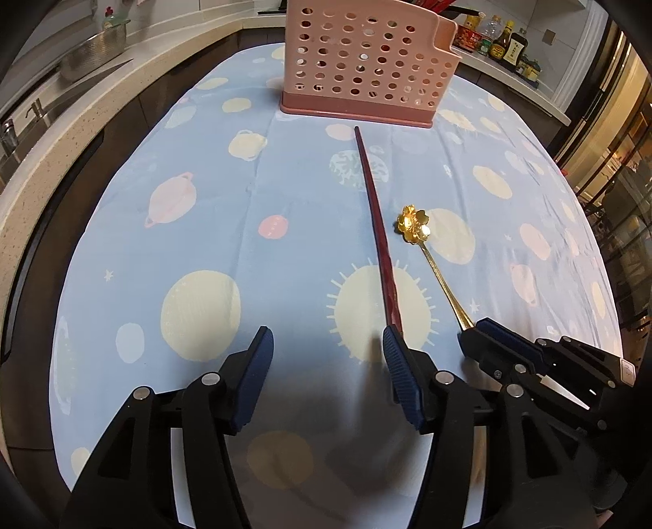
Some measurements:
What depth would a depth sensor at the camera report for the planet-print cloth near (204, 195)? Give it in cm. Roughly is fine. The camera is 17 centimetres from the planet-print cloth near (204, 195).
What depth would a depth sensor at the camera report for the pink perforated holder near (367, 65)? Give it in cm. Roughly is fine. The camera is 18 centimetres from the pink perforated holder near (367, 65).
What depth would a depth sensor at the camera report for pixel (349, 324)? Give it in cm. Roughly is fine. The camera is 14 centimetres from pixel (349, 324).
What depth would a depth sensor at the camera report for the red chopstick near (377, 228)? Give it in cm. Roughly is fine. The camera is 17 centimetres from the red chopstick near (377, 228).
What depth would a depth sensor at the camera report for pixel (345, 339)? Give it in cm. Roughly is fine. The camera is 13 centimetres from pixel (345, 339).
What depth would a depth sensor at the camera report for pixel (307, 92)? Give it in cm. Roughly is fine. The camera is 21 centimetres from pixel (307, 92).
